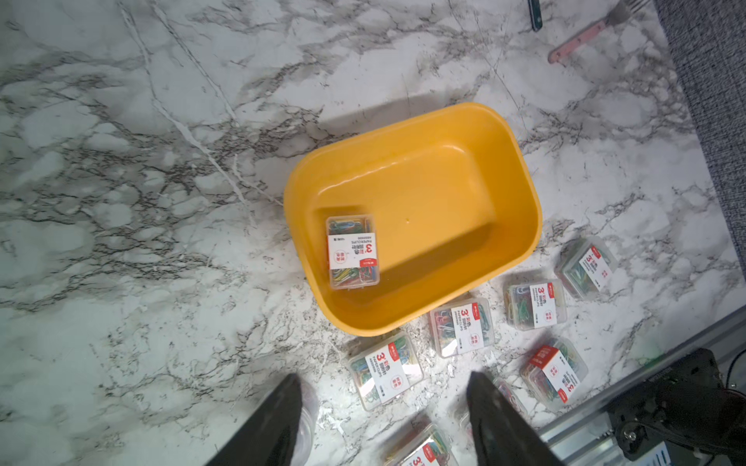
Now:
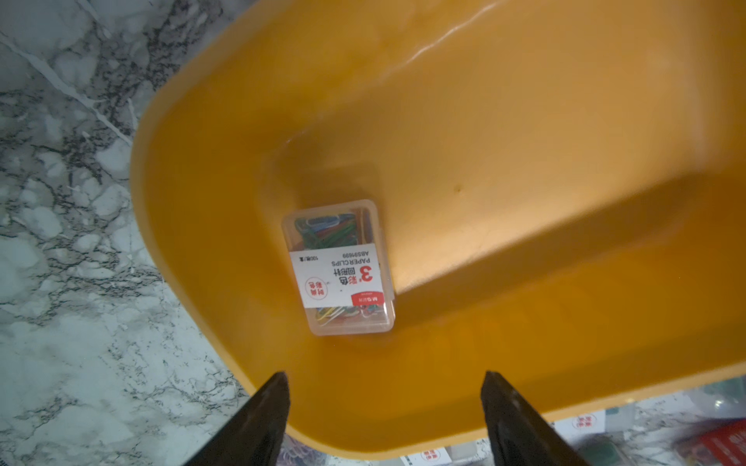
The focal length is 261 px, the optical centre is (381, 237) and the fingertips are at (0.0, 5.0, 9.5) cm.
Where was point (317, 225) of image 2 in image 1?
[342, 226]
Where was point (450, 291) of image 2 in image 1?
[404, 273]
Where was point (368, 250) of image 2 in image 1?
[371, 236]
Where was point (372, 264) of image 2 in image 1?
[372, 243]
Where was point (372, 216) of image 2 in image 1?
[371, 222]
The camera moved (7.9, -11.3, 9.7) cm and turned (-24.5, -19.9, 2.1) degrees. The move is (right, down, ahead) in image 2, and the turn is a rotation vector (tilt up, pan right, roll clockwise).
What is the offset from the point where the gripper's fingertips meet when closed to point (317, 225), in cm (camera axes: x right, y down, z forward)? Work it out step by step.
In image 1: (342, 226)
Lens distortion: small
Corrected for the turn = (342, 226) rotated by (24.5, 19.9, -2.1) degrees = (433, 103)
Parallax in y = 103 - 225 = -122 px
Pixels from centre = 103 - 237 = -134 px
Depth = (focal length · move down - pixels from centre · move ahead) / parallax = (261 · (-11.3) - (-134) · 9.7) / (-122) = (-2949.3 - (-1299.8)) / (-122) = -1649.5 / (-122) = 13.5 cm
Right of the camera = (x - centre x) · depth / focal length = (317 - 381) · 13.5 / 261 = -3.3 cm
Down from the camera = (y - centre y) · depth / focal length = (225 - 237) · 13.5 / 261 = -0.6 cm
From the fingertips = (right, down, depth) - fingertips = (-3.3, -0.6, 13.5) - (0.0, 5.0, 9.5) = (-3.3, -5.6, 4.0) cm
If I closed now, would that point be between the fingertips? no
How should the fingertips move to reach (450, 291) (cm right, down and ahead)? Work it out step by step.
In image 1: (404, 273)
Lens distortion: small
Corrected for the turn = (404, 273) rotated by (24.5, 19.9, -2.1) degrees = (506, 153)
Parallax in y = 153 - 291 = -138 px
Pixels from centre = 153 - 237 = -84 px
Depth = (focal length · move down - pixels from centre · move ahead) / parallax = (261 · (-11.3) - (-84) · 9.7) / (-138) = (-2949.3 - (-814.8)) / (-138) = -2134.5 / (-138) = 15.5 cm
Right of the camera ≈ 4.1 cm
Down from the camera ≈ 3.0 cm
From the fingertips = (right, down, depth) - fingertips = (4.1, 3.0, 15.5) - (0.0, 5.0, 9.5) = (4.1, -2.0, 6.0) cm
If I closed now, would that point be between the fingertips? no
